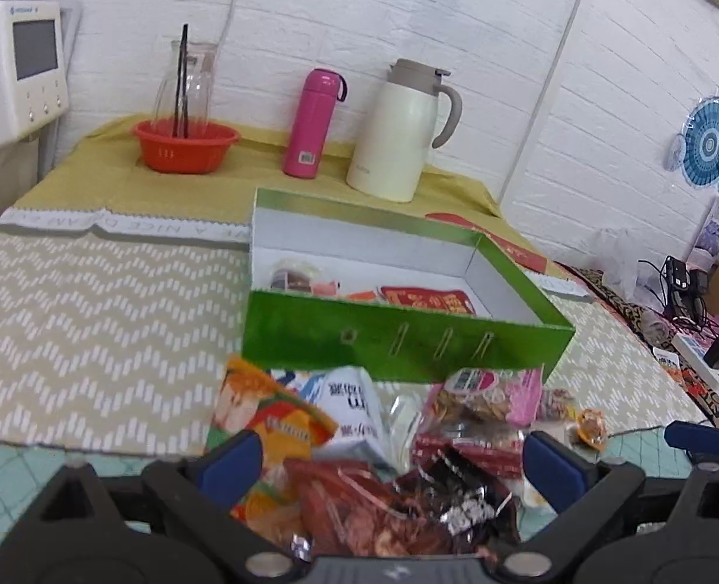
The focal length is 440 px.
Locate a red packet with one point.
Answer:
(428, 298)

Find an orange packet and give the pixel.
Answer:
(263, 426)

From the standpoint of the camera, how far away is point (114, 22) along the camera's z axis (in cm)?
59.8

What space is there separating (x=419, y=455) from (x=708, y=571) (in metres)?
0.238

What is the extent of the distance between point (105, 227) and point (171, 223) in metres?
0.082

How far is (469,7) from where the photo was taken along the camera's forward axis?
0.733 meters

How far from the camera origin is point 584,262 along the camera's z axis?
114.4cm

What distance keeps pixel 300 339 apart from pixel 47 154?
0.748 m

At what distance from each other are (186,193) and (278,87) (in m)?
0.315

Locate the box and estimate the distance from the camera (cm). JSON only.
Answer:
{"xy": [404, 338], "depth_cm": 32.1}

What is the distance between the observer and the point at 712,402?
0.646 meters

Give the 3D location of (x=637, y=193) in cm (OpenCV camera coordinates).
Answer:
(78.3, -29.9, 106.1)

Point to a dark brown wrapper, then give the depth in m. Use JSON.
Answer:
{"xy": [380, 516], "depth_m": 0.190}

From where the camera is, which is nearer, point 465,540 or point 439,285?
point 465,540

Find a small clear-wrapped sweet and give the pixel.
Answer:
(292, 278)

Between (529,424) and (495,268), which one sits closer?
(529,424)

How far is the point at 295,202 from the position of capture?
465mm

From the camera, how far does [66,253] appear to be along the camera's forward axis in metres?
0.373

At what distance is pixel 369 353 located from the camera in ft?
1.056

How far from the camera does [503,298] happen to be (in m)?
0.471

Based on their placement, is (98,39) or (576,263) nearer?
(98,39)

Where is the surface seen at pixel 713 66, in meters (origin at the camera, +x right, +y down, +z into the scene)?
(1.024, -0.717, 0.867)
